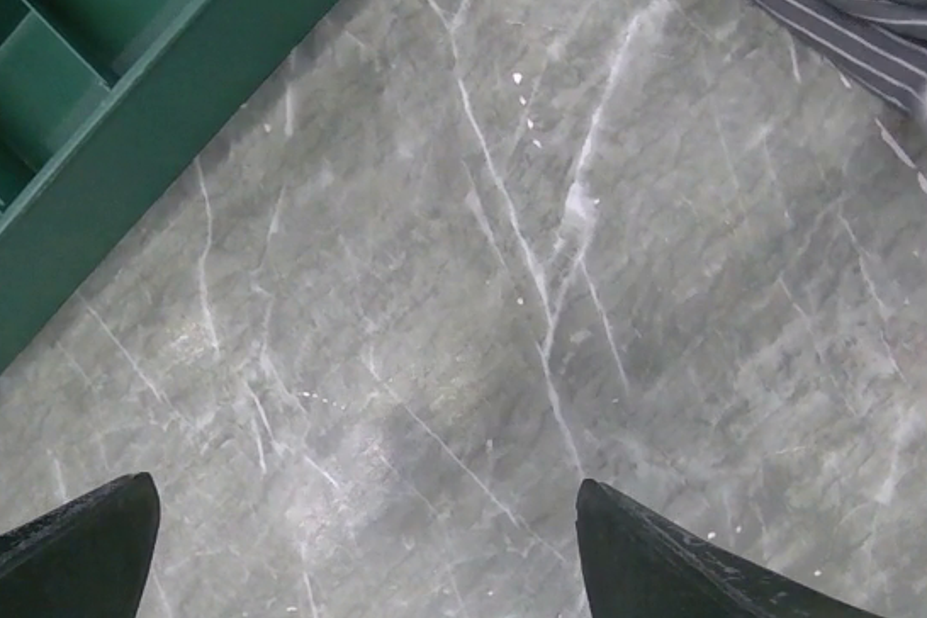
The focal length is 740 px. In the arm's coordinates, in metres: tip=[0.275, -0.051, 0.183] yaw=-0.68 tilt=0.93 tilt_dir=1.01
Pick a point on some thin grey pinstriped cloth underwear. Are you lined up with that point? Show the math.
Thin grey pinstriped cloth underwear: pixel (888, 38)
Going straight down, the gripper lands at: (440, 461)
Error right in the image ≈ 0.180 m
Error up in the image ≈ 0.172 m
Image right, in the arm's axes = (cos(yaw), sin(yaw)) = (cos(-0.68), sin(-0.68)) = (0.778, -0.629)
Image up, in the arm's axes = (-sin(yaw), cos(yaw)) = (0.629, 0.778)
Move = error right × image right + error up × image up = 0.180 × (0.778, -0.629) + 0.172 × (0.629, 0.778) = (0.248, 0.021) m
Goal = tip + move = (0.275, -0.051) + (0.248, 0.021) = (0.523, -0.030) m
Distance to move = √(0.248² + 0.021²) = 0.249 m
Lined up (within 0.02 m)? 0.249 ≥ 0.02, so no
